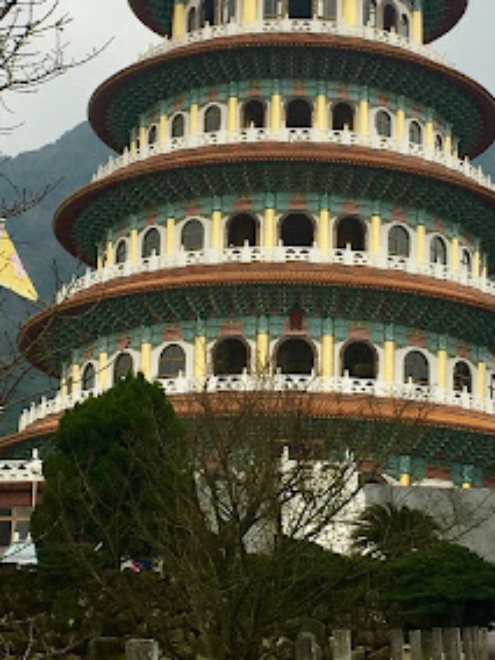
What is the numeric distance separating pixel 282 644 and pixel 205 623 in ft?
25.4

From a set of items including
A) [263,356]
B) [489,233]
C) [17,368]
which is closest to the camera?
[17,368]

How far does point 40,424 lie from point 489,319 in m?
13.5

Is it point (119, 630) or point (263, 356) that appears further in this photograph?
point (263, 356)

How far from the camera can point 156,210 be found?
44.0 metres

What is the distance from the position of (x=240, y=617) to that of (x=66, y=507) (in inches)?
423

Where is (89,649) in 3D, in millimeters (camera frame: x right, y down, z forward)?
(-2300, 4641, 21638)

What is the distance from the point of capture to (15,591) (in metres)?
22.2

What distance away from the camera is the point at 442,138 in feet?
154

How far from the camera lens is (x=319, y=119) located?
142ft

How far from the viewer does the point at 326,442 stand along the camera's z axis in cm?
2471

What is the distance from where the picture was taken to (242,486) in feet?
49.9

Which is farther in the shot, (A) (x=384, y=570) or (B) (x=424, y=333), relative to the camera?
(B) (x=424, y=333)

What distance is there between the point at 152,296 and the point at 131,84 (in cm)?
831

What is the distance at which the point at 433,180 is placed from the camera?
41.6 meters

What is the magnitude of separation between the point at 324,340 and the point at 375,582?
18894 mm

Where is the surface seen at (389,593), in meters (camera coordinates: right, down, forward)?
(2.08, 3.85, 21.57)

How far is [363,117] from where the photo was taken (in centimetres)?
4374

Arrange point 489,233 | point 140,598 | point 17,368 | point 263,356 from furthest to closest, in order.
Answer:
1. point 489,233
2. point 263,356
3. point 140,598
4. point 17,368

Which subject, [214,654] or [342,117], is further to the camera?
[342,117]

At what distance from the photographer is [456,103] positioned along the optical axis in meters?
46.4

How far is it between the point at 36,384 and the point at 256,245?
89.8 ft

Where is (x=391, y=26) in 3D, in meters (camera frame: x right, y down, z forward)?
(4.72, -9.92, 46.76)
